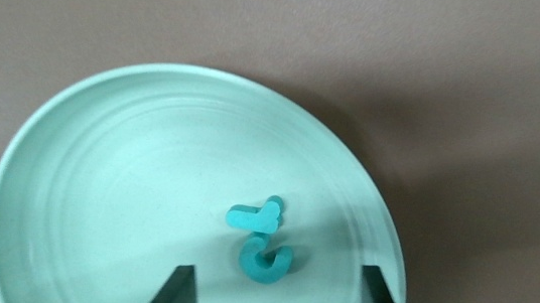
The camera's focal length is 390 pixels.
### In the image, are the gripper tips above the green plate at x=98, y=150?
No

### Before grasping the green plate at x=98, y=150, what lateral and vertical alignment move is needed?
0.087 meters left, 0.052 meters up

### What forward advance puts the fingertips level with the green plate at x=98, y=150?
Approx. 0.026 meters

